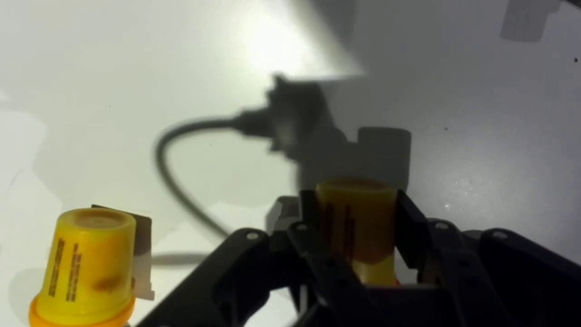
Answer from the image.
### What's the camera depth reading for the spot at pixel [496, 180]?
Close to 17.7 centimetres.

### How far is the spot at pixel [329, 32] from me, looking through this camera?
16.7 centimetres or so.

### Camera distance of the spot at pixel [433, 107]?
I'd estimate 17.1 centimetres.

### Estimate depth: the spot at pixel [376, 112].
The spot at pixel [376, 112] sits about 17.4 centimetres away.

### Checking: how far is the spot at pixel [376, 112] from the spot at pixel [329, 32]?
My estimate is 4.7 centimetres.

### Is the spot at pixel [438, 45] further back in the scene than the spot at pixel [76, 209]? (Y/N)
N.

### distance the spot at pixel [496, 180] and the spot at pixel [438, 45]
Straight line: 7.8 centimetres.

